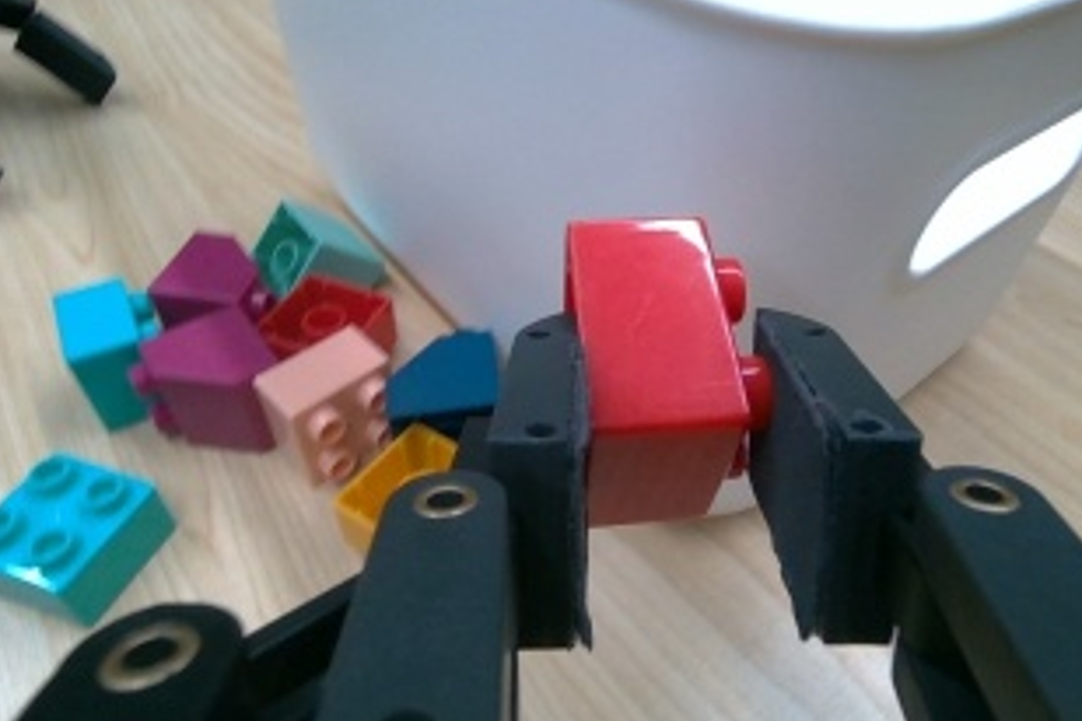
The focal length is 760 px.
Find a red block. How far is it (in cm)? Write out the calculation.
Location: (327, 306)
Opposite edges: (263, 316), (393, 311)
Apparent span = √((393 - 263)² + (316 - 311)²) = 130 px
True span ≈ 3.9 cm
Depth = focal length · true span / apparent span = 760 · 3.9 / 130 = 22.8 cm
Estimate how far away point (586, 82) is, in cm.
14.4
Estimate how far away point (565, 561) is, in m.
0.073
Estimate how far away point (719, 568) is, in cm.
21.1
